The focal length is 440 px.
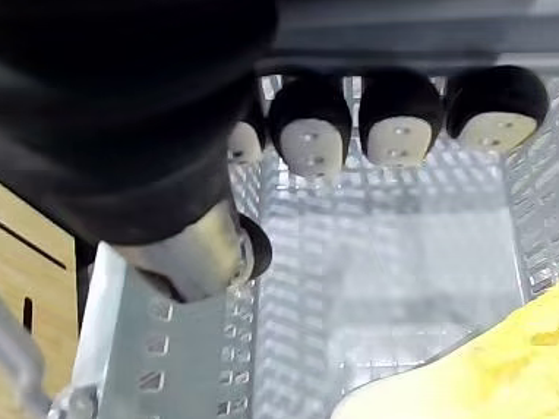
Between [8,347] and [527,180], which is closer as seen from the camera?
[8,347]

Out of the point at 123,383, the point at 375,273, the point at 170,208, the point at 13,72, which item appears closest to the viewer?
the point at 13,72

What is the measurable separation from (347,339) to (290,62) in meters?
0.302

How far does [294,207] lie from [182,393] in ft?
0.619

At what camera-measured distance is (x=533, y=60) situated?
0.246 ft

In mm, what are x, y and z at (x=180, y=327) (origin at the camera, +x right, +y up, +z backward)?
(-51, -61, -240)

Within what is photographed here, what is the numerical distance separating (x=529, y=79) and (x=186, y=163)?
62 mm

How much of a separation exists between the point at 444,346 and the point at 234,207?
0.295m

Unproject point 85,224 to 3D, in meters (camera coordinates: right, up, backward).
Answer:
(-0.032, -0.002, -0.076)

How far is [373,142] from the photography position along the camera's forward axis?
87mm

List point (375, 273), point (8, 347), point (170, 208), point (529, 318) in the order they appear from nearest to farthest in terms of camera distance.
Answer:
point (170, 208) < point (8, 347) < point (529, 318) < point (375, 273)

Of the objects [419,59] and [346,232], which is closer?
[419,59]

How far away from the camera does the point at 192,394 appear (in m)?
0.250

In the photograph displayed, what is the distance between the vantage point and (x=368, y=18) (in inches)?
2.83

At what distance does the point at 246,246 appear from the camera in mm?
107

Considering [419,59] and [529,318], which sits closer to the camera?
[419,59]

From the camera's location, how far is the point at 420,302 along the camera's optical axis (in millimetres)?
348

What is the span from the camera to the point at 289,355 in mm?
353

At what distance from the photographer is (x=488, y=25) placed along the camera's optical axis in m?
0.070

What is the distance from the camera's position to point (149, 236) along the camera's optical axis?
7.9 cm

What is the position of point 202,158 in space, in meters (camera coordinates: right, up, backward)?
(-0.012, 0.008, -0.067)

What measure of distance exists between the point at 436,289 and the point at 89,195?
32.9 centimetres

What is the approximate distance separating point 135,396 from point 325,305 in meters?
0.188
